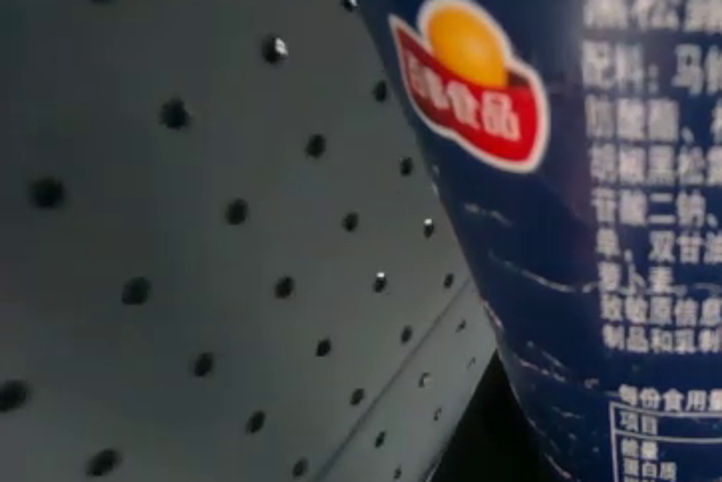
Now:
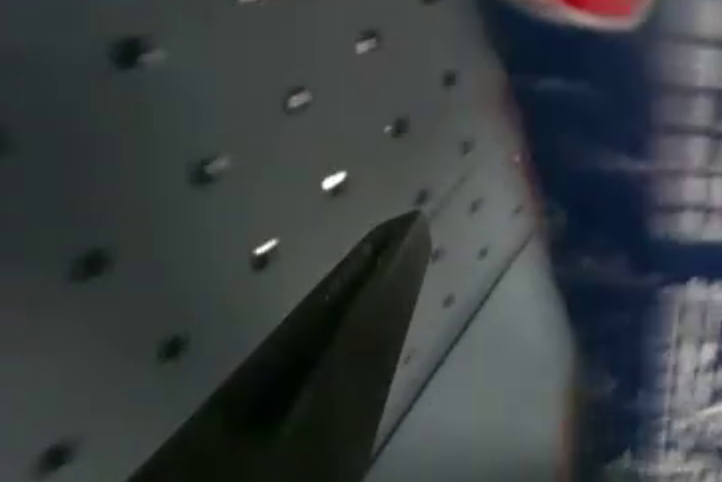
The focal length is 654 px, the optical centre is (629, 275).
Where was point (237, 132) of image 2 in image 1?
[364, 204]
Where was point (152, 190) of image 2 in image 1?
[313, 249]
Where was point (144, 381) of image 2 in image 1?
[300, 384]
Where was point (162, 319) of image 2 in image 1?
[313, 340]
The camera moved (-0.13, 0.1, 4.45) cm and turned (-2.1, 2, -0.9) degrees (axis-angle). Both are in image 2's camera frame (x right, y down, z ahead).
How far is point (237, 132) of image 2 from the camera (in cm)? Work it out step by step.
Same point in image 1: (364, 204)
Lens distortion: small
Without the rotation = (364, 204) rotated by (2.1, -2, 0.9) degrees = (337, 174)
Parallax in x = 337 - 237 = 100 px
Pixels from centre = 337 - 629 = -292 px
Depth = (focal length * move right - pixels from centre * move ahead) / parallax = (654 * (-0.13) - (-292) * 4.45) / 100 = (-85.02 - (-1299.4)) / 100 = 1214.38 / 100 = 12.1 cm
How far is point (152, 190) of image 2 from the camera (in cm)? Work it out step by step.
Same point in image 1: (313, 249)
Lens distortion: small
Without the rotation = (313, 249) rotated by (2.1, -2, 0.9) degrees = (284, 219)
Parallax in x = 284 - 152 = 132 px
Pixels from centre = 284 - 629 = -345 px
Depth = (focal length * move right - pixels from centre * move ahead) / parallax = (654 * (-0.13) - (-345) * 4.45) / 132 = (-85.02 - (-1535.25)) / 132 = 1450.23 / 132 = 11.0 cm
